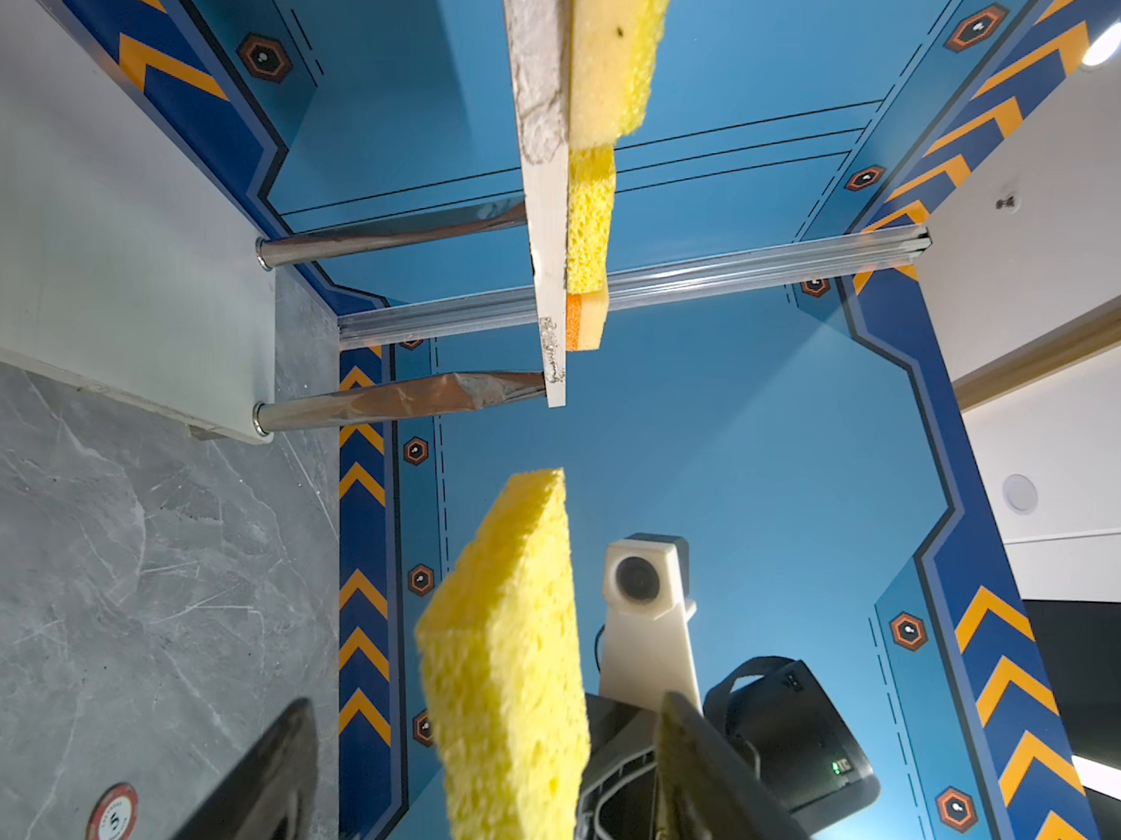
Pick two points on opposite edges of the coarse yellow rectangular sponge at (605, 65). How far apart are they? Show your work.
True span ≈ 2.1 cm
Edge pixels: (570, 64), (653, 67)
Span in pixels = √((653 - 570)² + (67 - 64)²) = 83 px
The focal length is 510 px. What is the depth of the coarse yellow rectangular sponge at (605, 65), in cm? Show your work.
Distance = focal length × true span / span in pixels = 510 × 2.1 / 83 = 12.9 cm
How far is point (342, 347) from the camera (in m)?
0.890
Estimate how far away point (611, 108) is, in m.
0.139
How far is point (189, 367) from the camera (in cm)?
39.2
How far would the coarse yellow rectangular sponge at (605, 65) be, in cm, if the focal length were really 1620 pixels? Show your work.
Distance = focal length × true span / span in pixels = 1620 × 2.1 / 83 = 41.0 cm
